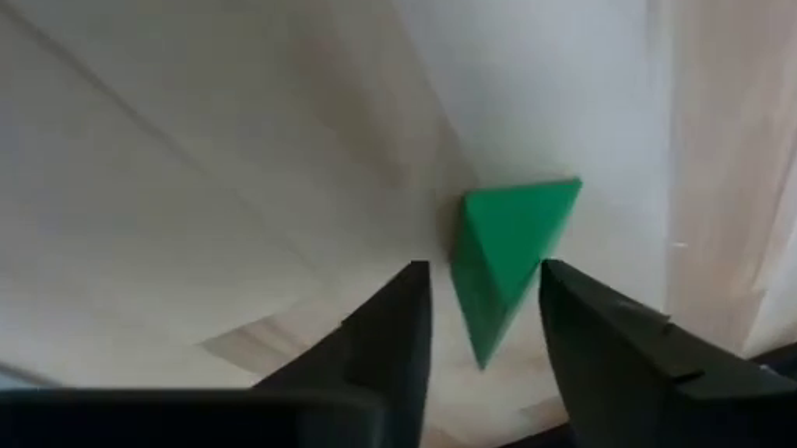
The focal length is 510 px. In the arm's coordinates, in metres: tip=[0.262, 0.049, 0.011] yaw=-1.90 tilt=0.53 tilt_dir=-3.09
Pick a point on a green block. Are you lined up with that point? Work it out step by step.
Green block: pixel (506, 260)
Where the gripper would land: (489, 263)
Gap right in the image ≈ 0.004 m
Gap up in the image ≈ -0.001 m
Image right, in the arm's axes = (cos(yaw), sin(yaw)) = (cos(-1.90), sin(-1.90)) = (-0.323, -0.946)
Image up, in the arm's axes = (-sin(yaw), cos(yaw)) = (0.946, -0.323)
Move = gap right × image right + gap up × image up = 0.004 × (-0.323, -0.946) + (-0.001) × (0.946, -0.323) = (-0.002, -0.003) m
New position = tip + move = (0.262, 0.049) + (-0.002, -0.003) = (0.260, 0.046) m
Distance to move = √((-0.002)² + (-0.003)²) = 0.004 m
Lined up (within 0.02 m)? 0.004 < 0.02, so yes
